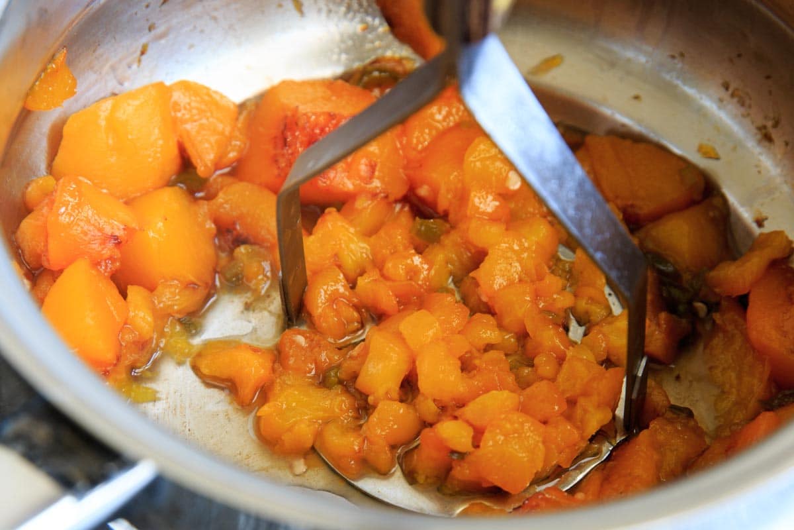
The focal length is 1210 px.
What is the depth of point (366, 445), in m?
0.265
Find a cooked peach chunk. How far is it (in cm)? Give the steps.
Pixel: (307, 126)
Endpoints: (251, 118), (407, 182)
Apparent span = √((407 - 251)² + (182 - 118)²) = 169 px
Actual span ≈ 4.2 cm
Distance from the camera = focal length · actual span / apparent span = 1210 · 4.2 / 169 = 30.1 cm
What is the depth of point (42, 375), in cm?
20.6
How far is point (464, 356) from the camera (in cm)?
26.9
